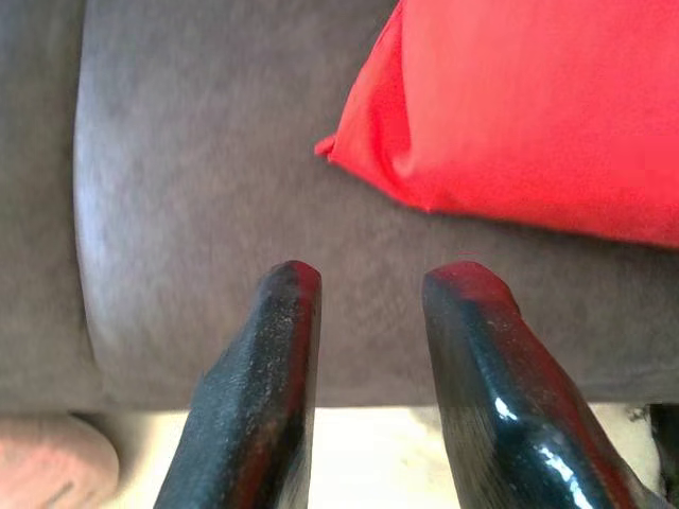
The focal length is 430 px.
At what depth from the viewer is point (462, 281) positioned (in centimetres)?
8.7

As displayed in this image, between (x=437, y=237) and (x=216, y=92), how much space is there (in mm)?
172

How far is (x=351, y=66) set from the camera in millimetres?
266

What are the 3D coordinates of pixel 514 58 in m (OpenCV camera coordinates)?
(0.068, -0.077, 0.173)

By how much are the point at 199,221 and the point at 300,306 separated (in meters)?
0.224

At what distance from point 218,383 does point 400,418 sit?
636 mm

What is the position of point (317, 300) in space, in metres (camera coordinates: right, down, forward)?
(-0.005, 0.010, 0.086)

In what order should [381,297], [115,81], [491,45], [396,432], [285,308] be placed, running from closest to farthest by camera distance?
[285,308] < [491,45] < [381,297] < [115,81] < [396,432]

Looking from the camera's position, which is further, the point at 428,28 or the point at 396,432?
the point at 396,432

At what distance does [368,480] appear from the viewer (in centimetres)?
63.4

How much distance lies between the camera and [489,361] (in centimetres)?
6.3

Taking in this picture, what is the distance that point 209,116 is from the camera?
28.4 cm

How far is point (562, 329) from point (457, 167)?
0.388ft

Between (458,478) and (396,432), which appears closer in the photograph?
(458,478)

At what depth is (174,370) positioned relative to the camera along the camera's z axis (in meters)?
0.306

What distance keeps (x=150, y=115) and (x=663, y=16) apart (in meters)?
0.287

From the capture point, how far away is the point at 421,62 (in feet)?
0.681

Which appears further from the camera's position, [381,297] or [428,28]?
[381,297]

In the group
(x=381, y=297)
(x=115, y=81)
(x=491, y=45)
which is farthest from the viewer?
(x=115, y=81)

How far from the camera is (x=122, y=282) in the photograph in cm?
29.8

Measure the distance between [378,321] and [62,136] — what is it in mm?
278

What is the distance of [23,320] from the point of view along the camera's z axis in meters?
0.322

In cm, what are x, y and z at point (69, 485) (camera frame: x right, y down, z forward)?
(-36.8, 31.7, 58.0)
